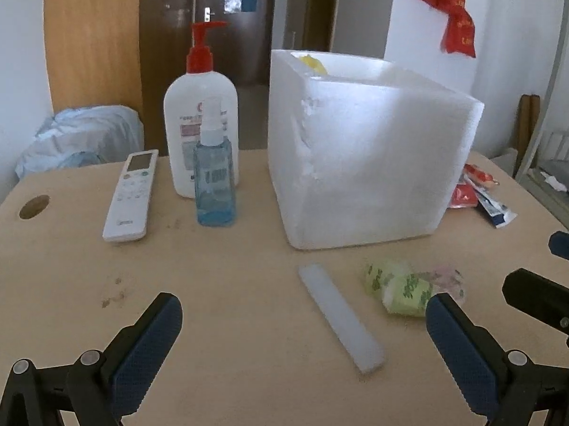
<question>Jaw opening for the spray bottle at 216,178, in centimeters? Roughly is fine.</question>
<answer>4 centimeters</answer>
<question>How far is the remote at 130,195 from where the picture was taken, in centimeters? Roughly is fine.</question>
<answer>30 centimeters</answer>
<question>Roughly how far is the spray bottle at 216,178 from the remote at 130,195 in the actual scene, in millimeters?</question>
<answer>121 millimeters</answer>
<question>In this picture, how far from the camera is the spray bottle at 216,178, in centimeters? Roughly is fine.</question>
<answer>27 centimeters</answer>
